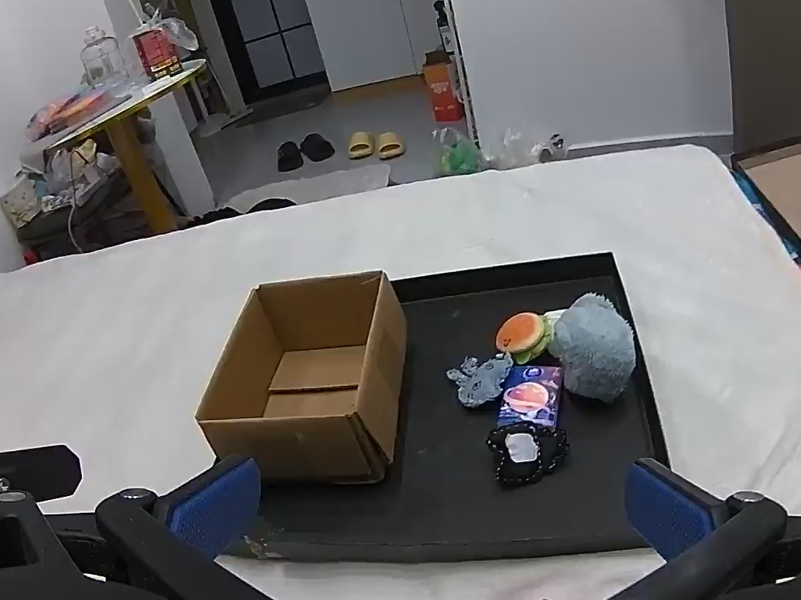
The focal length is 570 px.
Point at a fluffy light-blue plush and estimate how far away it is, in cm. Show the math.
Location: (592, 345)
Endpoints: (562, 313), (624, 389)
Apparent size = √((624 - 562)² + (389 - 313)²) = 98 px
Physical size ≈ 9.0 cm
Depth = focal length · physical size / apparent size = 570 · 9.0 / 98 = 52.3 cm
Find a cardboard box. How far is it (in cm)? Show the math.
Location: (303, 390)
Endpoints: (213, 374), (401, 377)
Apparent size = √((401 - 213)² + (377 - 374)²) = 188 px
Physical size ≈ 18.4 cm
Depth = focal length · physical size / apparent size = 570 · 18.4 / 188 = 55.8 cm
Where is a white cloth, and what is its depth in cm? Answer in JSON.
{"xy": [95, 355], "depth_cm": 79.0}
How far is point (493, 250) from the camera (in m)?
0.783
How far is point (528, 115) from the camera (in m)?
1.823
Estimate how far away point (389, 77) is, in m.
2.934
